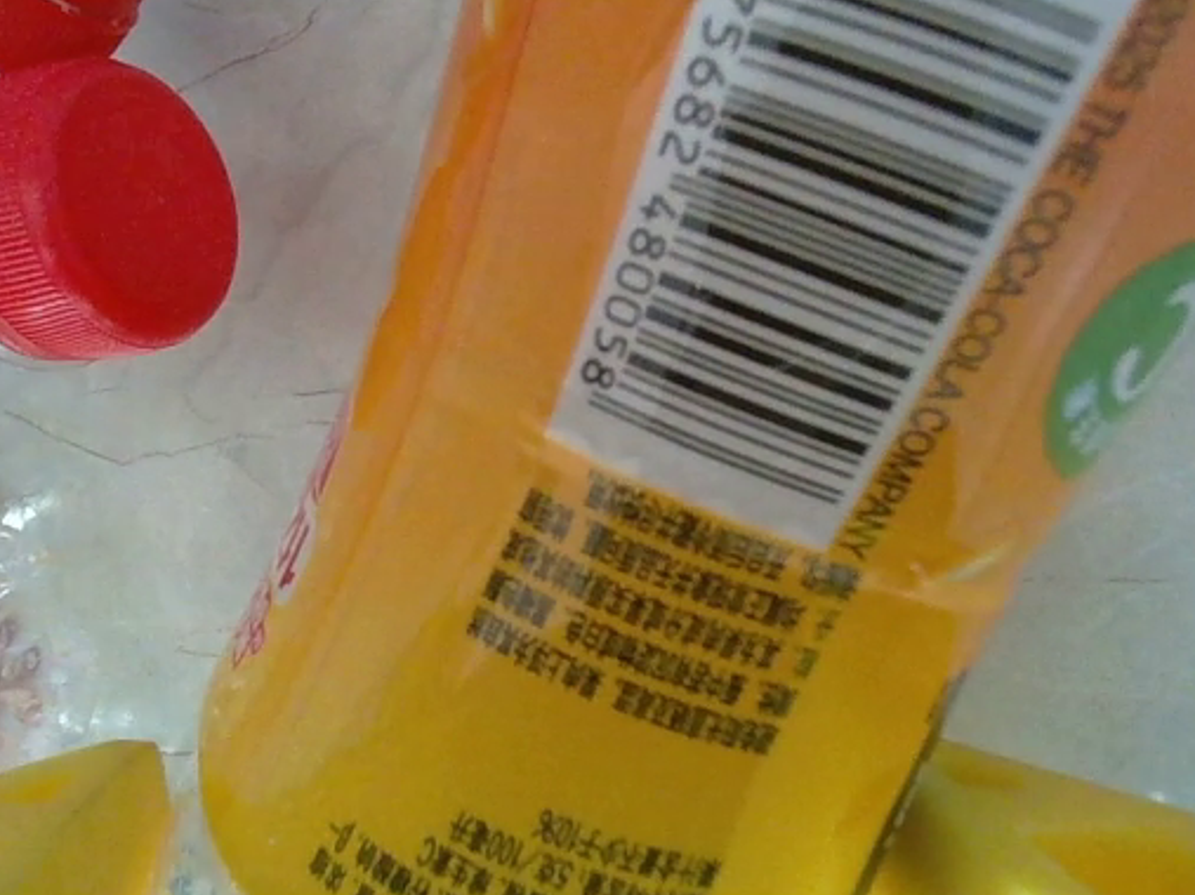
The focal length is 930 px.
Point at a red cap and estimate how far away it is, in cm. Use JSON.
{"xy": [74, 194], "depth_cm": 9.2}
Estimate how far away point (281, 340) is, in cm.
13.3
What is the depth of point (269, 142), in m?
0.130
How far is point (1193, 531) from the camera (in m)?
0.093
